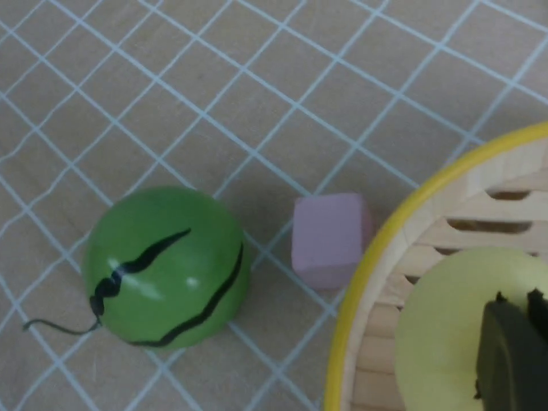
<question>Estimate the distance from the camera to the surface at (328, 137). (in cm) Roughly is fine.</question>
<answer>32 centimeters.</answer>
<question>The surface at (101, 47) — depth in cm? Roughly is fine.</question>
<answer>43 centimeters.</answer>
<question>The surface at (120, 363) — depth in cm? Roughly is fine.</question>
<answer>31 centimeters.</answer>
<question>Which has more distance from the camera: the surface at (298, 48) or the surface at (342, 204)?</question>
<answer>The surface at (298, 48).</answer>
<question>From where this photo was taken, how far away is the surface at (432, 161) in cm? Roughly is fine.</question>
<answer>29 centimeters.</answer>
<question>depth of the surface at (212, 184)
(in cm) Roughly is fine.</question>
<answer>34 centimeters.</answer>
